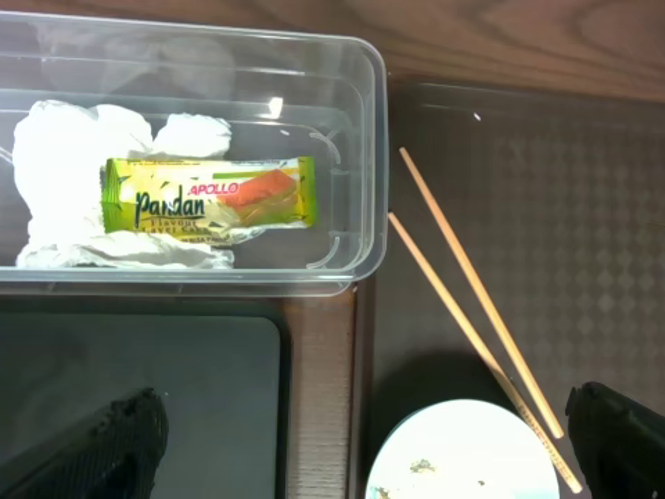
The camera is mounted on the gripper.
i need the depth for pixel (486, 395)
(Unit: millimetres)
315mm
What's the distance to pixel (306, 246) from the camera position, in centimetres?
32.3cm
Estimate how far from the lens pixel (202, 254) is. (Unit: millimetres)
294mm
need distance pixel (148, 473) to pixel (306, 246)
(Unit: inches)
9.3in
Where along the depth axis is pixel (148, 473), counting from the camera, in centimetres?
9.2cm
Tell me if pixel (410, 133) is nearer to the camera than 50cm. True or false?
True
